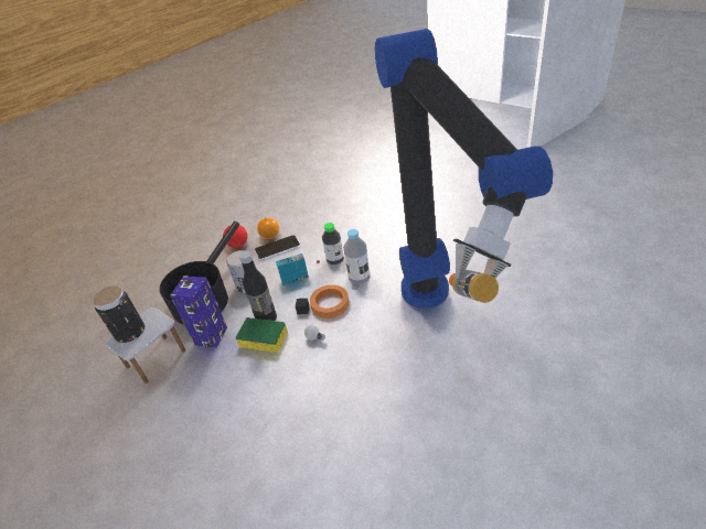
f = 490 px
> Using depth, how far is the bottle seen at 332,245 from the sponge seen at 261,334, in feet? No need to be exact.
Straight-line distance, the bottle seen at 332,245 to the sponge seen at 261,334: 1 ft.
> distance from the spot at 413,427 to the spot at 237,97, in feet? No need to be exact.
The spot at 413,427 and the spot at 237,97 are 7 ft apart.
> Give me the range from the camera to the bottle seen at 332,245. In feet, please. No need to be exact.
Measured from the camera, the bottle seen at 332,245 is 5 ft away.
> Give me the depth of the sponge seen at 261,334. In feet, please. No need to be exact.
The distance from the camera to the sponge seen at 261,334 is 4 ft.
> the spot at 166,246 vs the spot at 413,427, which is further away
Looking at the spot at 166,246 and the spot at 413,427, the one further back is the spot at 166,246.
